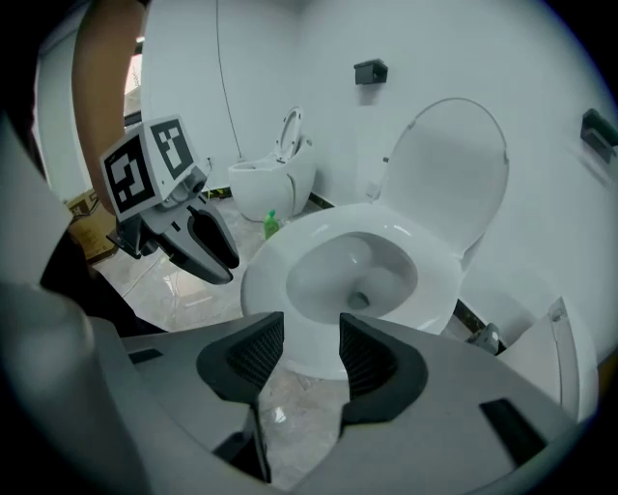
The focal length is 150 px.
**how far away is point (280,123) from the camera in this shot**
129.8 cm

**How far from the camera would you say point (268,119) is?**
122.6 cm

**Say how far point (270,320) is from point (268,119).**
181.6 cm

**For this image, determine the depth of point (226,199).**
139.4 cm

